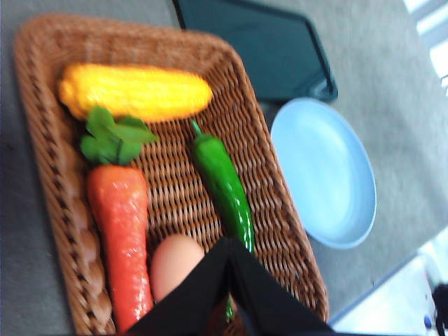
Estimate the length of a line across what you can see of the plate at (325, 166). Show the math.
Actual size ≈ 20.6 cm
Endpoints: (300, 98), (355, 246)
Apparent size = sqrt((355 - 300)^2 + (246 - 98)^2) = 158 px
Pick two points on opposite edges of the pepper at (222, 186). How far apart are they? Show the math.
Actual size ≈ 3.1 cm
Endpoints: (209, 192), (239, 179)
Apparent size = sqrt((239 - 209)^2 + (192 - 179)^2) = 33 px
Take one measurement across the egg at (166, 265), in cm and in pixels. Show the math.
Actual size ≈ 4.4 cm
Endpoints: (151, 282), (193, 239)
Apparent size = sqrt((193 - 151)^2 + (282 - 239)^2) = 60 px
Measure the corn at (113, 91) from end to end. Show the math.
Actual size ≈ 13.3 cm
Endpoints: (58, 90), (211, 95)
Apparent size = sqrt((211 - 58)^2 + (95 - 90)^2) = 153 px
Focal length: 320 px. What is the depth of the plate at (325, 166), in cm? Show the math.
Distance = focal length * actual size / apparent size = 320 * 20.6 / 158 = 41.7 cm
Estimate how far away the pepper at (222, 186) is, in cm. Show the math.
Distance = focal length * actual size / apparent size = 320 * 3.1 / 33 = 30.1 cm
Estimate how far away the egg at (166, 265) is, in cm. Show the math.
Distance = focal length * actual size / apparent size = 320 * 4.4 / 60 = 23.5 cm
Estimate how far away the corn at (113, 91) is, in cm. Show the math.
Distance = focal length * actual size / apparent size = 320 * 13.3 / 153 = 27.8 cm
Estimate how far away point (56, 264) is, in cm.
23.2
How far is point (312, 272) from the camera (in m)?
0.292
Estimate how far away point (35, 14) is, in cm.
28.6
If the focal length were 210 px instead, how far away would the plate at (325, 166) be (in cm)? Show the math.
Distance = focal length * actual size / apparent size = 210 * 20.6 / 158 = 27.4 cm
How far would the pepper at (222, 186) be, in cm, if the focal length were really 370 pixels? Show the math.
Distance = focal length * actual size / apparent size = 370 * 3.1 / 33 = 34.8 cm
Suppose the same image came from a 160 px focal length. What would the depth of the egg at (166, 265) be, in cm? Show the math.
Distance = focal length * actual size / apparent size = 160 * 4.4 / 60 = 11.7 cm
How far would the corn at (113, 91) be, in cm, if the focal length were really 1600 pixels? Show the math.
Distance = focal length * actual size / apparent size = 1600 * 13.3 / 153 = 139.1 cm
